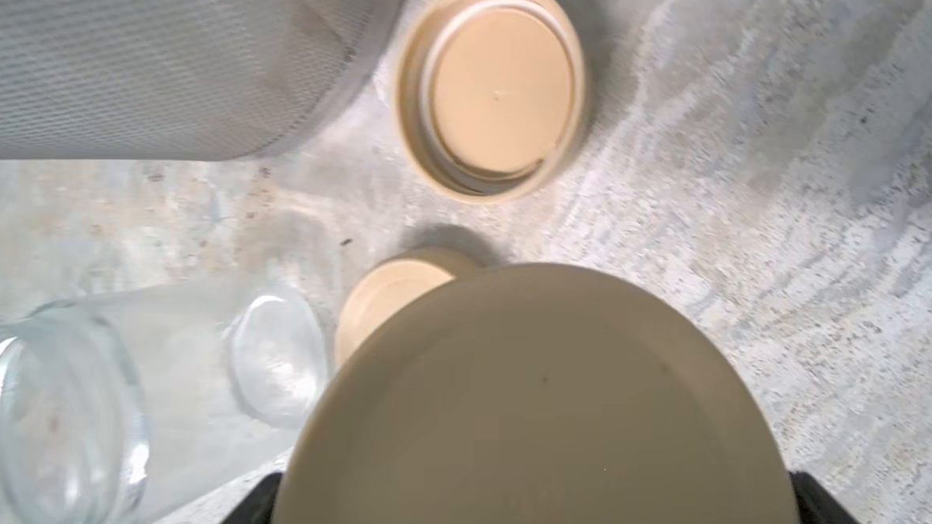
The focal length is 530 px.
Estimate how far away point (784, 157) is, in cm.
18.7
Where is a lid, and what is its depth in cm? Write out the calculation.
Location: (533, 514)
Opposite edges: (287, 473), (785, 473)
Span in pixels = 785 - 287 = 498 px
Real span: about 7.2 cm
Distance from the camera = focal length * real span / span in pixels = 530 * 7.2 / 498 = 7.7 cm
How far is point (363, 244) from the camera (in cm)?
25.4
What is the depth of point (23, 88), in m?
0.154
